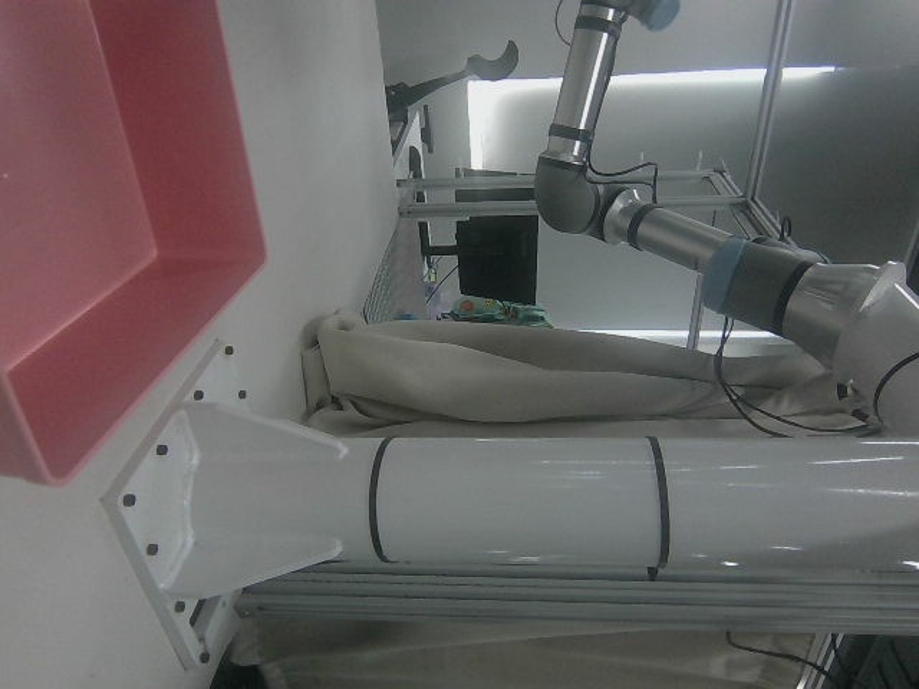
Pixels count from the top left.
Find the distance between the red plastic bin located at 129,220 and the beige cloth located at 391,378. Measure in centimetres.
About 47.3 cm.
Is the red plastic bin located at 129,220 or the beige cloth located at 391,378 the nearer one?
The red plastic bin.
